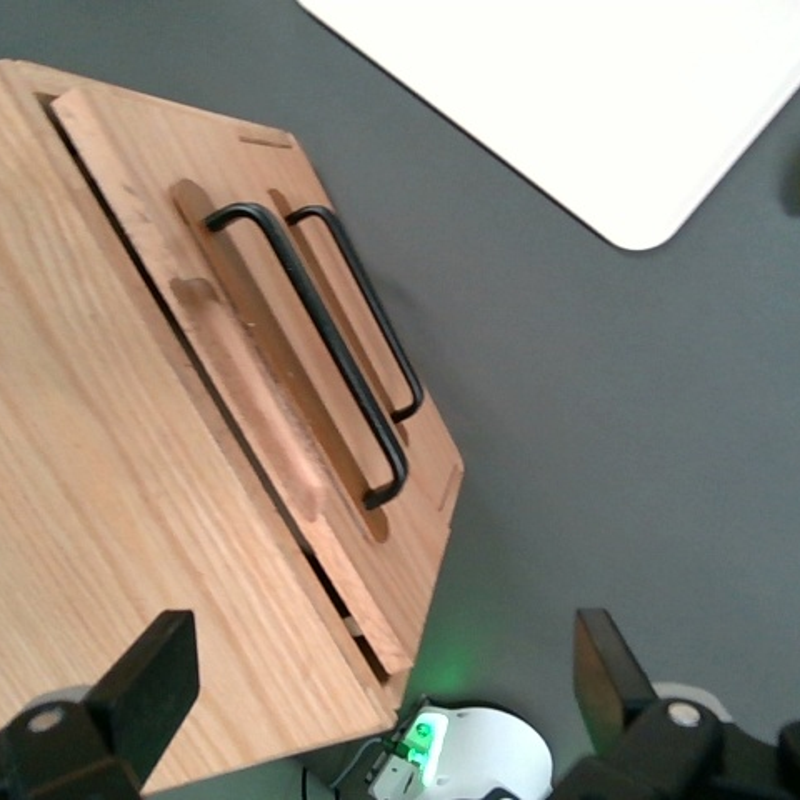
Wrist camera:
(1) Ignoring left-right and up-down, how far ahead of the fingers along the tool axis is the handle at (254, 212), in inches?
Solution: For the fingertips to be even with the handle at (254, 212), the arm must advance 6.4 inches.
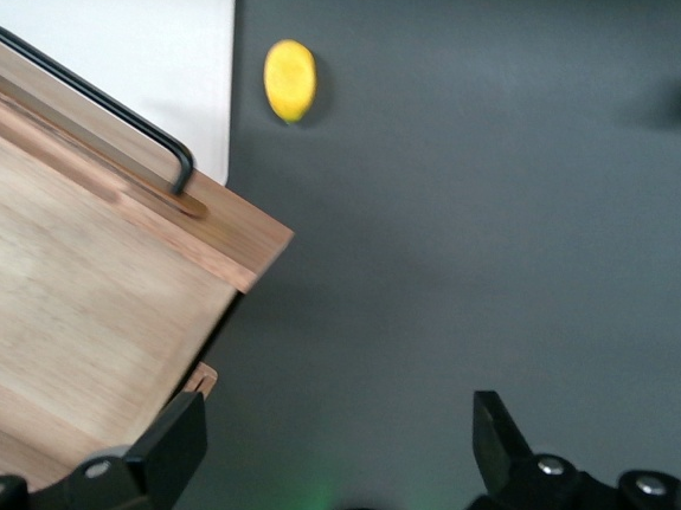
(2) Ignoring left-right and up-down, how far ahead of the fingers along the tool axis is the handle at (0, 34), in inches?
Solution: For the fingertips to be even with the handle at (0, 34), the arm must advance 4.0 inches.
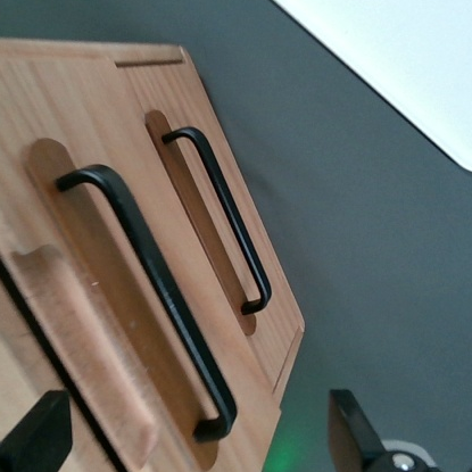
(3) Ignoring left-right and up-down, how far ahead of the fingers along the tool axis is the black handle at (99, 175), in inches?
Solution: For the fingertips to be even with the black handle at (99, 175), the arm must advance 2.5 inches.
